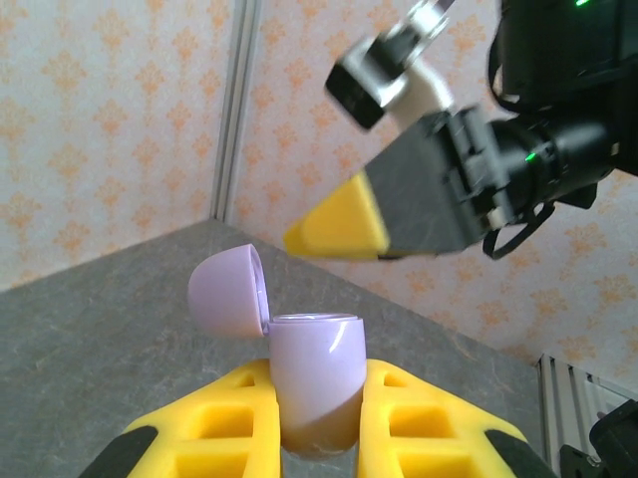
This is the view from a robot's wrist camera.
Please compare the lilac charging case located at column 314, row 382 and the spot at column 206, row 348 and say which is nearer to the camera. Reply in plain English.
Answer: Of the lilac charging case located at column 314, row 382 and the spot at column 206, row 348, the lower depth value goes to the lilac charging case located at column 314, row 382.
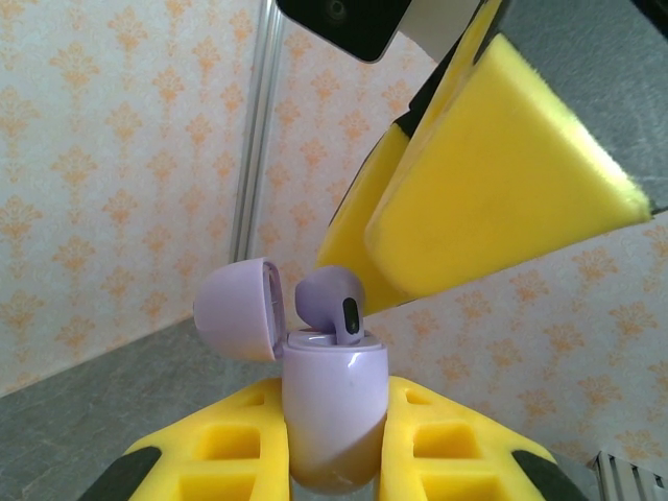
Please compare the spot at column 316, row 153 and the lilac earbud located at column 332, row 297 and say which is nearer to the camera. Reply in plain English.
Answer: Of the spot at column 316, row 153 and the lilac earbud located at column 332, row 297, the lower depth value goes to the lilac earbud located at column 332, row 297.
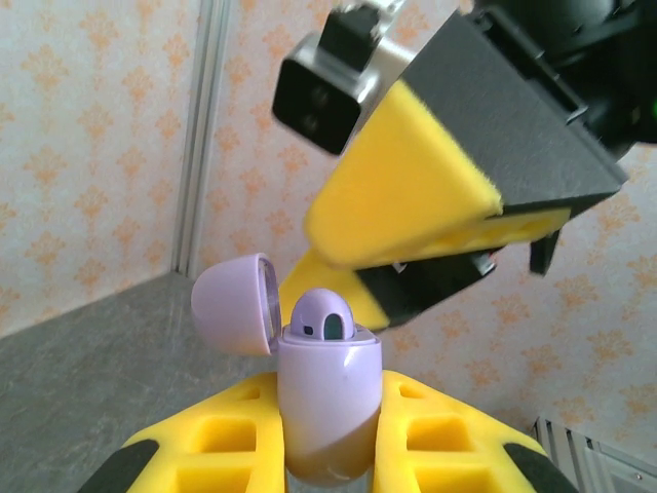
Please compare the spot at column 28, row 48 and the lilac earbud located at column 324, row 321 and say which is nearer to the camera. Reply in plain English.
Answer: Of the spot at column 28, row 48 and the lilac earbud located at column 324, row 321, the lower depth value goes to the lilac earbud located at column 324, row 321.
